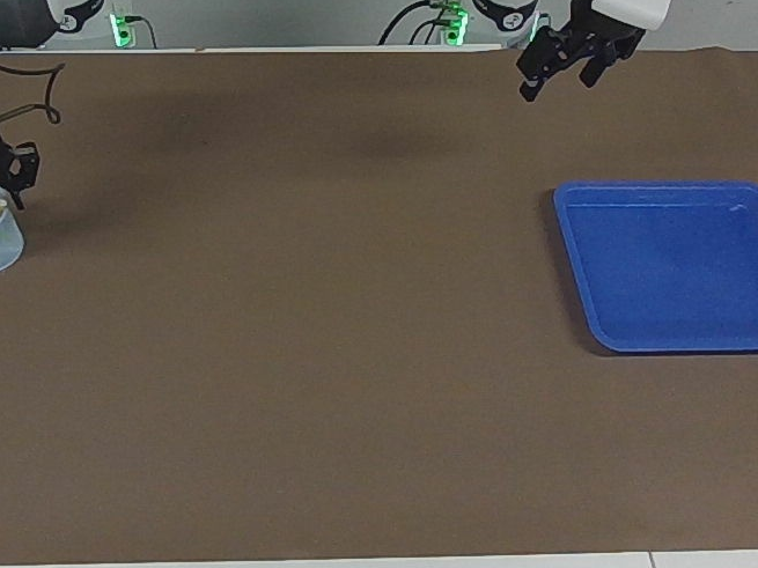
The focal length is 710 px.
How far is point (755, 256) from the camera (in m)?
1.023
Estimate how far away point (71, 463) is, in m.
0.843
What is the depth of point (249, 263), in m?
1.001
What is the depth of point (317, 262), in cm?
100.9
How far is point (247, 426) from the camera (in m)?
0.872
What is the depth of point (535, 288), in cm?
98.7
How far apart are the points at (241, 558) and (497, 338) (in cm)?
42.0
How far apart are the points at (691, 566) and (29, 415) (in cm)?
78.4
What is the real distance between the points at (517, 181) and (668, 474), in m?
0.444
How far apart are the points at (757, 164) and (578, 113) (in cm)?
28.4
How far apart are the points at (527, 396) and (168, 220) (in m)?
0.546
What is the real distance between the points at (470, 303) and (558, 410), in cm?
17.1
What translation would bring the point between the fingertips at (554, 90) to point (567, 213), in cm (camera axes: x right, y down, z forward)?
8.7, 15.4, 18.7
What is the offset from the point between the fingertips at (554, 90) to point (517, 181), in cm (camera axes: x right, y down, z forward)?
3.1, 10.6, 24.1
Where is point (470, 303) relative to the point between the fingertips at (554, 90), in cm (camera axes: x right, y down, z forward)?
-7.2, 27.5, 11.9
